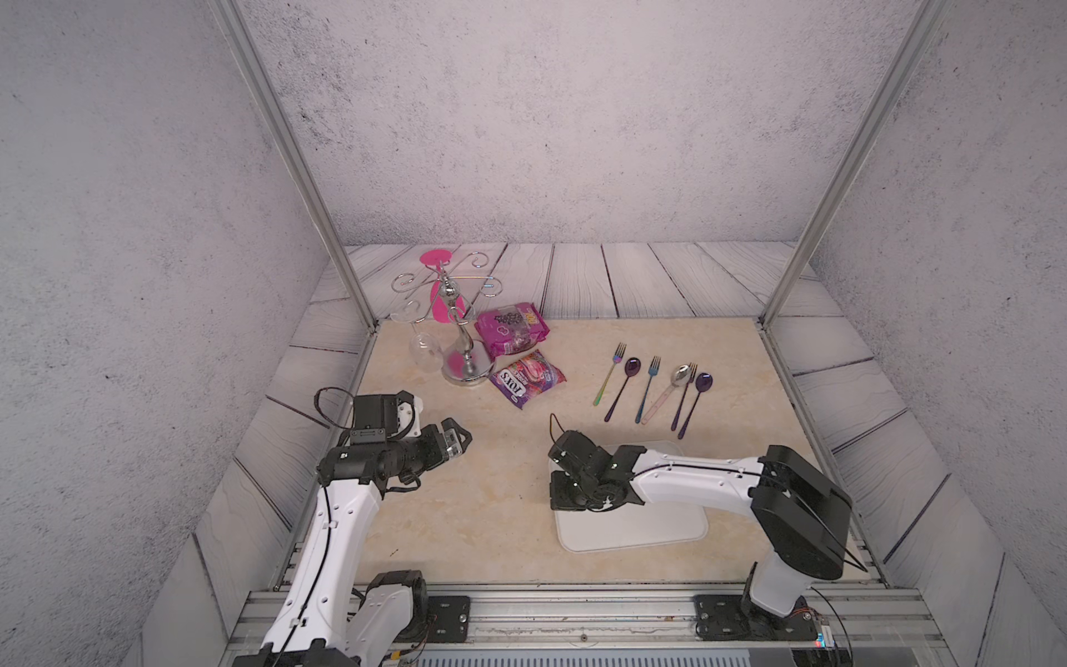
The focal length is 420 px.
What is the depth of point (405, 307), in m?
0.872
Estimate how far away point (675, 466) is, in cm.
56.8
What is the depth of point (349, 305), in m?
1.183
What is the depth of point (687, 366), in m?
1.096
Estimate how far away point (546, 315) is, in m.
1.266
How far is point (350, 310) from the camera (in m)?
1.198
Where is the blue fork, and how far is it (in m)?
(654, 364), 1.126 m
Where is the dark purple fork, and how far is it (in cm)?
(692, 367), 111.0 cm
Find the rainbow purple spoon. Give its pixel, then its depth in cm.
(632, 368), 110.9 cm
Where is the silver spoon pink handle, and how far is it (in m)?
(680, 376), 1.083 m
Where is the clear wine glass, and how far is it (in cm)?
(426, 354), 94.5 cm
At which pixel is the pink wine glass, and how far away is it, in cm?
(446, 305), 97.2 cm
